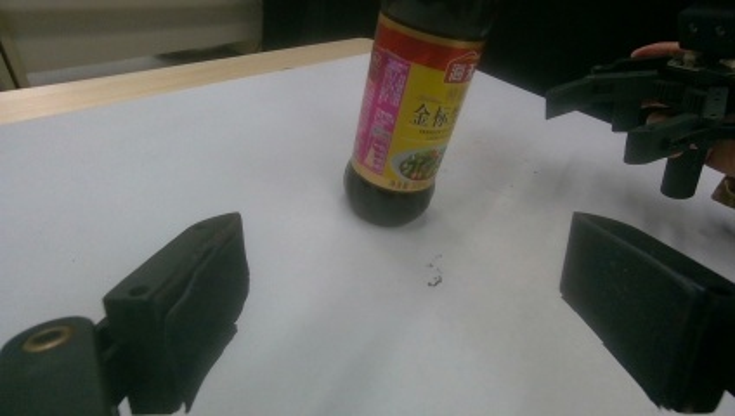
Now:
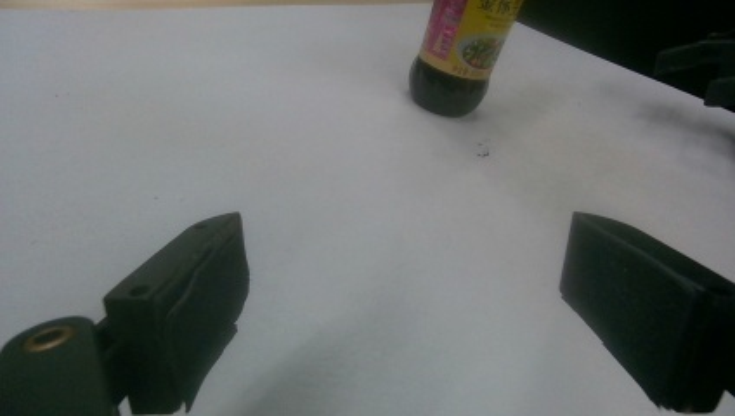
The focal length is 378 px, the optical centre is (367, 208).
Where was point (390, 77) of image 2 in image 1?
[324, 176]
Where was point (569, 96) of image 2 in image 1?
[522, 163]
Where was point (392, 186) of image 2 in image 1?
[324, 367]
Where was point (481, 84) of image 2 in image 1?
[424, 191]
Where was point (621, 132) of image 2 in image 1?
[579, 207]
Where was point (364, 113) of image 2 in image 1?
[292, 244]
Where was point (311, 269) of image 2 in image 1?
out of view
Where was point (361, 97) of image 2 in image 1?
[288, 218]
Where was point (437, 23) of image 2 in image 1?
[367, 135]
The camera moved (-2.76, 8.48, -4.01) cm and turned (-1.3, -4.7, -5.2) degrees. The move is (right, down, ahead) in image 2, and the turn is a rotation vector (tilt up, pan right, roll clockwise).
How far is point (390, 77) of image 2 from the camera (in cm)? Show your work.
In image 1: (324, 176)
Lens distortion: small
Without the rotation = (324, 176) rotated by (1.3, 4.7, 5.2) degrees = (359, 165)
Disparity in y = 165 - 77 = 88 px
Pixels from centre = 165 - 208 = -43 px
Depth = (focal length × move down - pixels from centre × move ahead) / disparity = (378 × 8.48 - (-43) × (-4.01)) / 88 = (3205.44 - 172.43) / 88 = 3033.01 / 88 = 34.5 cm
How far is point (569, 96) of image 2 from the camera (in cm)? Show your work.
In image 1: (522, 163)
Lens distortion: small
Without the rotation = (522, 163) rotated by (1.3, 4.7, 5.2) degrees = (564, 169)
Disparity in y = 169 - 96 = 73 px
Pixels from centre = 169 - 208 = -39 px
Depth = (focal length × move down - pixels from centre × move ahead) / disparity = (378 × 8.48 - (-39) × (-4.01)) / 73 = (3205.44 - 156.39) / 73 = 3049.05 / 73 = 41.8 cm
